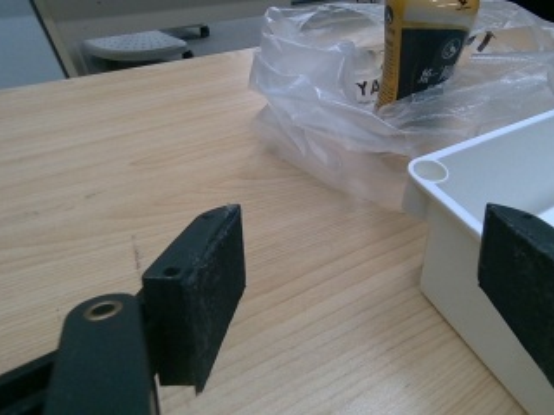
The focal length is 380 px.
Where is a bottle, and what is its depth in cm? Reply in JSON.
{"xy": [426, 23], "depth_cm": 22.2}
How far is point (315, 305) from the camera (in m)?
0.21
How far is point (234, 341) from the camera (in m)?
0.20
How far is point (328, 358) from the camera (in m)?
0.19
